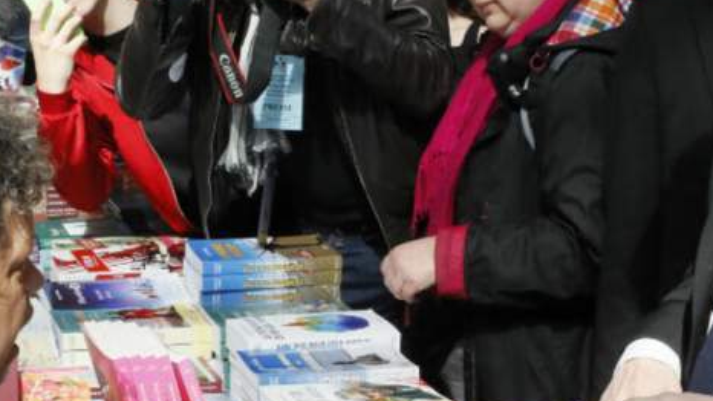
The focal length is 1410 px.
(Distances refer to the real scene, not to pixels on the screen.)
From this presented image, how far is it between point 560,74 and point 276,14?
60 centimetres

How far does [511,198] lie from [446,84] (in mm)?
308

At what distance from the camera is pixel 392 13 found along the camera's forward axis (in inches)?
118

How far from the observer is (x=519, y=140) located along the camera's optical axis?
273 cm

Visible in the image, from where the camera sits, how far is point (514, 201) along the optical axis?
275cm

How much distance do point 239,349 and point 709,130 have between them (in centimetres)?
89

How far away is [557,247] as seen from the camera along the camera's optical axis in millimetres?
2605

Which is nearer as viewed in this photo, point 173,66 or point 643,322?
point 643,322

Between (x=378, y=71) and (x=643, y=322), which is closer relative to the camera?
(x=643, y=322)

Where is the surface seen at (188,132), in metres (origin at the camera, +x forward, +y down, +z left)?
(3.24, -0.16, 0.39)

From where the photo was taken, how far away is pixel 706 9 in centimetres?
238

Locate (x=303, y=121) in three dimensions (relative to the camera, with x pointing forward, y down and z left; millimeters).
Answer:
(3027, -169, 114)

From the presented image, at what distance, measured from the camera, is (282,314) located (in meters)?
2.70

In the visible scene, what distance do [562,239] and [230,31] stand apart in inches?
32.9

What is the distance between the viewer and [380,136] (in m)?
2.95

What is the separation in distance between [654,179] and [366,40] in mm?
641

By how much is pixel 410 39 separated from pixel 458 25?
1392 millimetres

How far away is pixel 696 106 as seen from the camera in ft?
7.79

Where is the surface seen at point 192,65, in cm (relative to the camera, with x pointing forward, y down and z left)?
(312, -30, 37)

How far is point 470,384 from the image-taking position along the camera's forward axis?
282 centimetres

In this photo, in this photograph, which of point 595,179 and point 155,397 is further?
point 595,179
